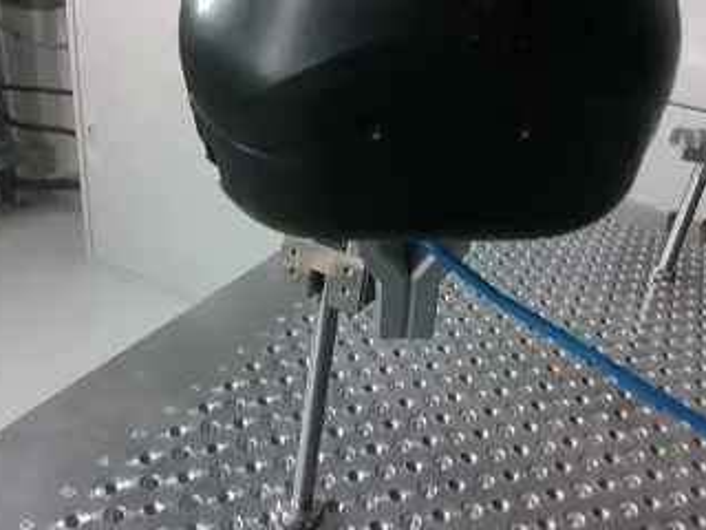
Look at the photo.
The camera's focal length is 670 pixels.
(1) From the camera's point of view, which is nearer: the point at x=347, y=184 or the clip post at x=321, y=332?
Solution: The point at x=347, y=184 and the clip post at x=321, y=332 differ in depth, and the closer of them is the point at x=347, y=184.
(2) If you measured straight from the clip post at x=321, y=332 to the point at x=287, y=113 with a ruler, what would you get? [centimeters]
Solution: Measured point to point, the clip post at x=321, y=332 and the point at x=287, y=113 are 15.4 cm apart.
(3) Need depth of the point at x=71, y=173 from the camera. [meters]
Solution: The distance between the lens and the point at x=71, y=173 is 1.999 m.
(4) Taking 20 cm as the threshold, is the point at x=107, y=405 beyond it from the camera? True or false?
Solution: true
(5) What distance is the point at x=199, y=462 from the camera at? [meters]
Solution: The distance from the camera to the point at x=199, y=462 is 0.288 m.
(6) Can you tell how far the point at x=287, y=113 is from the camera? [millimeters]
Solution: The range from the camera to the point at x=287, y=113 is 81 mm.
